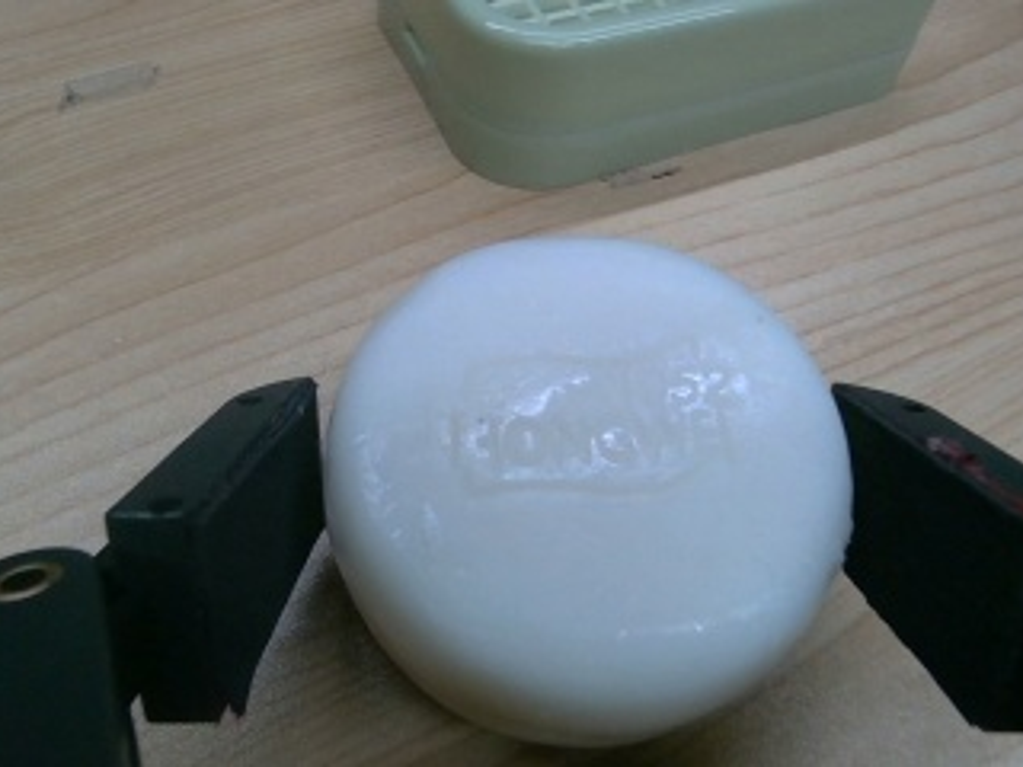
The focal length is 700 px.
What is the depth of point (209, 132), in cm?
15.6
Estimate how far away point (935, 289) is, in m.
0.144
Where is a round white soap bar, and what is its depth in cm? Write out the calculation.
Pixel: (589, 464)
Endpoints: (327, 492), (848, 492)
Size in the image = 848 - 327 = 521 px
Actual size: about 5.8 cm
Depth = focal length * actual size / size in the image = 700 * 5.8 / 521 = 7.8 cm
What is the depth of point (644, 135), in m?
0.148
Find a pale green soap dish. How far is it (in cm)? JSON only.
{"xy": [580, 87], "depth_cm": 13.1}
